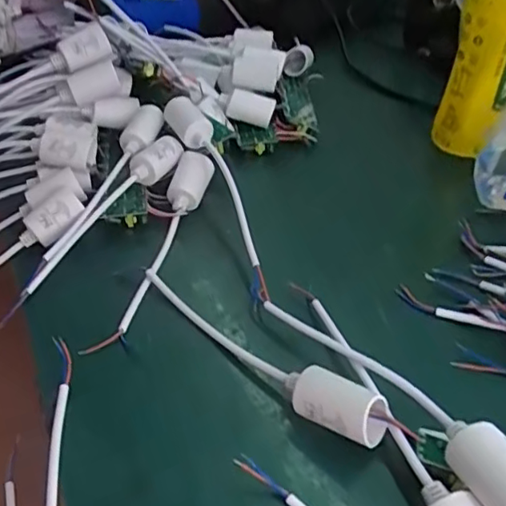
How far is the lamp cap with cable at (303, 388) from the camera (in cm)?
34.7
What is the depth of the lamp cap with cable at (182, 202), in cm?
43.6
